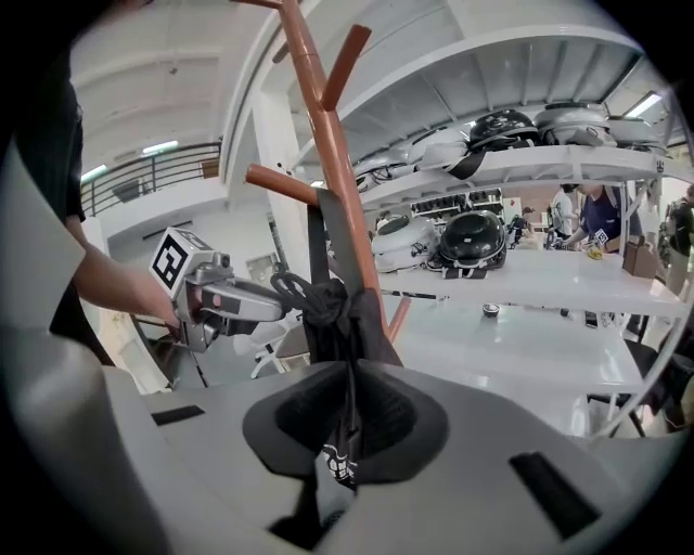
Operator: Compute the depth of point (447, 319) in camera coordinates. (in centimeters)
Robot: It's about 100.9 centimeters away.
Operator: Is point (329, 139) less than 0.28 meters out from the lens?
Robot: yes
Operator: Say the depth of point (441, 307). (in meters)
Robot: Close to 1.157 meters.
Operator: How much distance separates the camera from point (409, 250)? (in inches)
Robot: Roughly 31.5 inches.
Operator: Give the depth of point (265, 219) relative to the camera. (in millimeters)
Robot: 4114 millimeters or so.
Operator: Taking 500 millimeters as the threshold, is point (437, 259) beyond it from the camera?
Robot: yes
